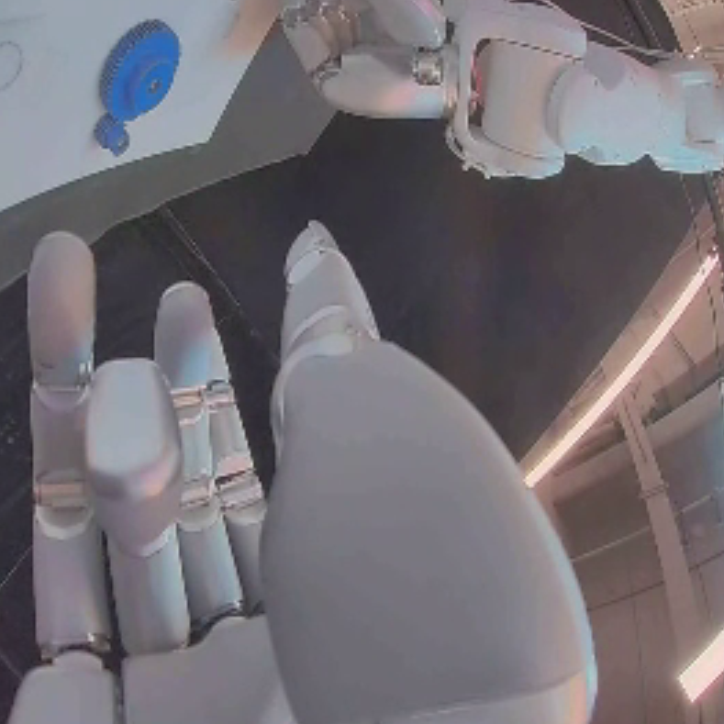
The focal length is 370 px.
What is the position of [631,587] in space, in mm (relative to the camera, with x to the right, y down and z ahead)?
(2025, 1271, 2166)

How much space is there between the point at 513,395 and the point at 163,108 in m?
1.214

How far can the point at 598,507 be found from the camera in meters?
2.498

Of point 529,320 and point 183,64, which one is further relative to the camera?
point 529,320

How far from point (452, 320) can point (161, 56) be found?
1.053 metres

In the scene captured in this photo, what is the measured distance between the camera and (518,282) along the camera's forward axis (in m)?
1.129

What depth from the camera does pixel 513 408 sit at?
48.91 inches

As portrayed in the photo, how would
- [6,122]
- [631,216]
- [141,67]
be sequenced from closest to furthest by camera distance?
[6,122]
[141,67]
[631,216]

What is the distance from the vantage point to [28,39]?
10.8 cm

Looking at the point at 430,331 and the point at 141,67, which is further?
the point at 430,331

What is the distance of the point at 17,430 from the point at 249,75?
655 millimetres

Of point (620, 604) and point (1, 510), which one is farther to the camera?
point (620, 604)

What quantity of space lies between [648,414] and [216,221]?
334.9cm

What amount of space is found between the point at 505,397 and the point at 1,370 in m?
1.396

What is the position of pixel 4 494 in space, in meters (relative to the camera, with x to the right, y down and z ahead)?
(-0.635, 0.184, 0.450)

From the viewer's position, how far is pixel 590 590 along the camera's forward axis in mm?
2345

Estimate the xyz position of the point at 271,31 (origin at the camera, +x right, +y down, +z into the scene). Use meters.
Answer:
(-0.080, -0.257, 0.301)

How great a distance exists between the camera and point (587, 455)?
2.758m

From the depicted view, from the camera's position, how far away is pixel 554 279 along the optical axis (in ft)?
3.702

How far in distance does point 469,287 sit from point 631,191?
654 mm

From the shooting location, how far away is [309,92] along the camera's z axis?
50.5 centimetres

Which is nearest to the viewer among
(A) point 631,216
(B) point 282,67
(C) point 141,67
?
(C) point 141,67

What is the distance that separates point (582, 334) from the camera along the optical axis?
3.864 feet
